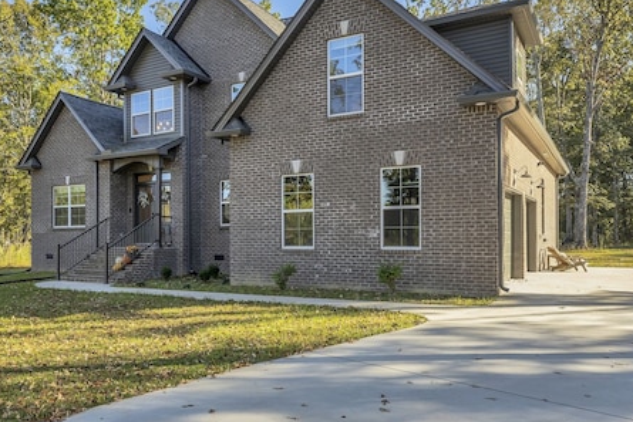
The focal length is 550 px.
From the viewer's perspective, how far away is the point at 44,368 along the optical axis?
224 inches

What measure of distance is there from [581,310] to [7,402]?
9013mm

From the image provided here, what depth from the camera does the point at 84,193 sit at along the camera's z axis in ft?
63.1

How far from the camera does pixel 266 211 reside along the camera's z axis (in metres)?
13.8

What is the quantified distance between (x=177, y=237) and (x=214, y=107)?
14.8 feet

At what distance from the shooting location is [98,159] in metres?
18.1

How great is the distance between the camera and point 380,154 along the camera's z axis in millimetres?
12370

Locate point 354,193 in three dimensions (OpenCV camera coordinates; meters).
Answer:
(0.86, -0.40, 12.64)

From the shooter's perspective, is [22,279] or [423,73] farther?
[22,279]

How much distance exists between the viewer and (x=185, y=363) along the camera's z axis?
596 cm

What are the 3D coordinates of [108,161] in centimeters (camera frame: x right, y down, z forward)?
(-717, -172, 1823)

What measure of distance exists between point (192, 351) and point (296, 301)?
460cm

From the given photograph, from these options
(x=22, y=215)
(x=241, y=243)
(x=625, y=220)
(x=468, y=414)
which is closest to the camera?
(x=468, y=414)

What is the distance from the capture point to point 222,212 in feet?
56.7

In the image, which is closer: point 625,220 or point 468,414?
point 468,414

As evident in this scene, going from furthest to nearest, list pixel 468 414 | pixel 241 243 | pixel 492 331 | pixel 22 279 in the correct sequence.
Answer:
1. pixel 22 279
2. pixel 241 243
3. pixel 492 331
4. pixel 468 414

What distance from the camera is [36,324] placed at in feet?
28.3

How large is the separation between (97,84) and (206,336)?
1024 inches

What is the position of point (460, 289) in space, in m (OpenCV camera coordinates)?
(2.92, 1.60, 11.54)

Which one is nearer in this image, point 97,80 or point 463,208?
point 463,208

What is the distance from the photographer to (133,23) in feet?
96.8

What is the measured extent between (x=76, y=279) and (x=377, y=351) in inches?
495

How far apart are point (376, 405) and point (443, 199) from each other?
7.64 meters
